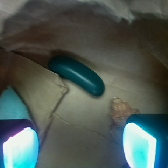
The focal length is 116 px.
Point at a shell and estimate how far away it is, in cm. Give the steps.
Position in the image: (121, 109)
Edges: (110, 116), (128, 103)
Size in the image = sqrt((128 - 110)**2 + (116 - 103)**2) = 22 px
Real size ~ 2.2 cm
Distance from the camera = focal length * real size / size in the image = 116 * 2.2 / 22 = 11.6 cm
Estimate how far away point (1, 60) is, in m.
0.160
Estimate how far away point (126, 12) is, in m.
0.061
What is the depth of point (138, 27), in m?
0.073
